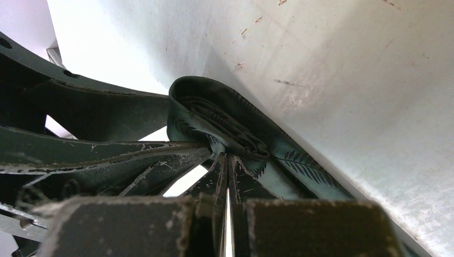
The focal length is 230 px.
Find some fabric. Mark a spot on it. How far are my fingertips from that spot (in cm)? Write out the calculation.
Where the fingertips would meet: pixel (227, 156), depth ~ 14.9 cm
Fabric: pixel (214, 118), depth ~ 14.6 cm
Ahead = object depth - fingertip depth = 14.6 - 14.9 = -0.3 cm
Right of the fingertips ~ -0.8 cm
Down from the fingertips ~ -2.5 cm
Straight-line distance = sqrt(ahead**2 + right**2 + down**2) = sqrt((-0.3)**2 + (-0.8)**2 + (-2.5)**2) = 2.6 cm
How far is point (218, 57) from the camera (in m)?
0.146
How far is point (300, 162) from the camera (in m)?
0.128
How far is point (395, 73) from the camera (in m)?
0.086
